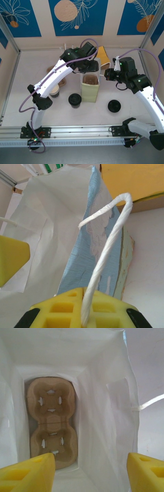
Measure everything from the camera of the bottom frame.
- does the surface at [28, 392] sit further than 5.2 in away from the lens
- Yes
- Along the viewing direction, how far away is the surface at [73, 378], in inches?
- Around 11.8 in.
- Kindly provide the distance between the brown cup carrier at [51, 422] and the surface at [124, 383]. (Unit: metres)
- roughly 0.221 m
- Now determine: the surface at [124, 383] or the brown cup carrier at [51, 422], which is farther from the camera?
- That's the brown cup carrier at [51, 422].
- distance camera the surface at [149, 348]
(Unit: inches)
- Somewhere near 18.3 in.
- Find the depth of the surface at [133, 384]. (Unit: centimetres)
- It's roughly 12.9 cm from the lens.
